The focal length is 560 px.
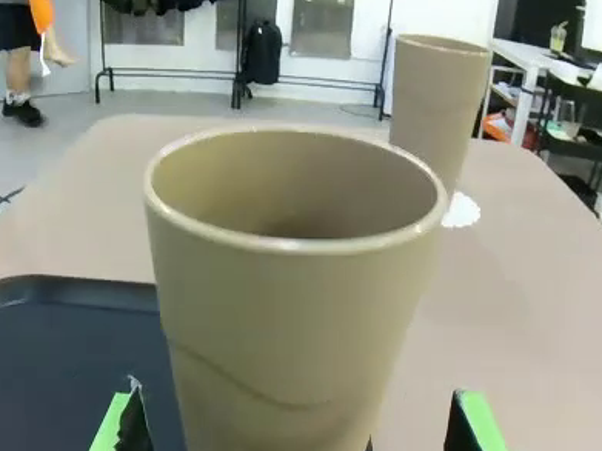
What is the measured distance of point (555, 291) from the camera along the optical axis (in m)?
0.41

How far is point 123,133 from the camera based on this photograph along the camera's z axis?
0.65 metres

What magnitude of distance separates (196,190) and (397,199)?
0.07 m

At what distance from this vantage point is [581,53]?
9.301ft

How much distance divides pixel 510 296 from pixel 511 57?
9.251ft

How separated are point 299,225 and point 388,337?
66 millimetres

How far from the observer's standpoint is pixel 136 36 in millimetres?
3755

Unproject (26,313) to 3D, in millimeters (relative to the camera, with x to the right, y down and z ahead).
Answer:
(-180, 57, 334)

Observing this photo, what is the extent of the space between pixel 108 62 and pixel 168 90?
0.50 meters

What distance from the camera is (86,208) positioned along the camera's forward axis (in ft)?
1.56

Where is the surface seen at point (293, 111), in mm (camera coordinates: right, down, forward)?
(-50, -774, 3735)

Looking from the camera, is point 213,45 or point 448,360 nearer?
point 448,360

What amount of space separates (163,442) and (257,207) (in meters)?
0.14

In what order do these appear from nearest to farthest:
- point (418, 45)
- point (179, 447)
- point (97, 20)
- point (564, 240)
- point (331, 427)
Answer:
point (331, 427) → point (179, 447) → point (418, 45) → point (564, 240) → point (97, 20)

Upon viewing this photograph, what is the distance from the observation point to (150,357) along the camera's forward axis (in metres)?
0.31

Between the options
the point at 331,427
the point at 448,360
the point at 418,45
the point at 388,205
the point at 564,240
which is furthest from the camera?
the point at 564,240

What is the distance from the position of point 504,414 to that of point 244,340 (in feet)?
0.71

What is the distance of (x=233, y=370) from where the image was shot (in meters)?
0.14

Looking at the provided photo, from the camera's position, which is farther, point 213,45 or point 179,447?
point 213,45

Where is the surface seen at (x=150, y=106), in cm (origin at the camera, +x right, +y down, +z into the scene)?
(-103.5, -82.4, 369.6)

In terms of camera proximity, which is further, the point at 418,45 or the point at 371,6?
the point at 371,6

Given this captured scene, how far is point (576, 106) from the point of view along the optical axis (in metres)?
2.57

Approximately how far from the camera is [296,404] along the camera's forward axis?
0.15 meters
